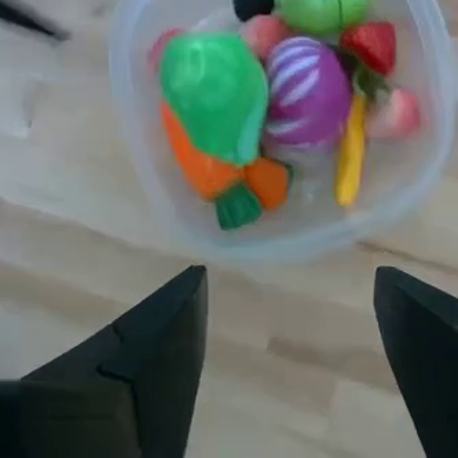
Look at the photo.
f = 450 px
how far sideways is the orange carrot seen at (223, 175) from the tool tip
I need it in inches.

left by 1.2 inches

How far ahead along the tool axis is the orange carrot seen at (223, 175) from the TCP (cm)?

14.3 centimeters

